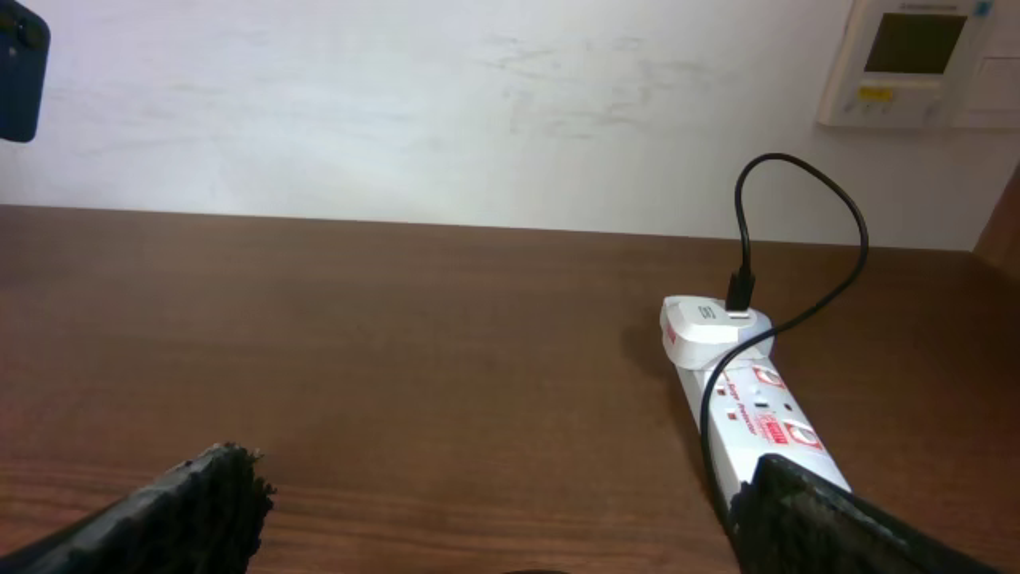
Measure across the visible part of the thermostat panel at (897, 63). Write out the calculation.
Real size ≈ 13.5 cm
Edge pixels: (834, 63), (976, 63)
Size in the image = 976 - 834 = 142 px
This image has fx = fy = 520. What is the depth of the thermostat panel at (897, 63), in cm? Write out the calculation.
Depth = focal length × real size / size in the image = 520 × 13.5 / 142 = 49.4 cm
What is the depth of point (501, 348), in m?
0.414
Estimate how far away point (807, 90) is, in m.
0.540
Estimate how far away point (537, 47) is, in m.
0.530
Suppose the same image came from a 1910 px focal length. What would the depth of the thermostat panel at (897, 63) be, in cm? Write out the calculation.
Depth = focal length × real size / size in the image = 1910 × 13.5 / 142 = 181.6 cm
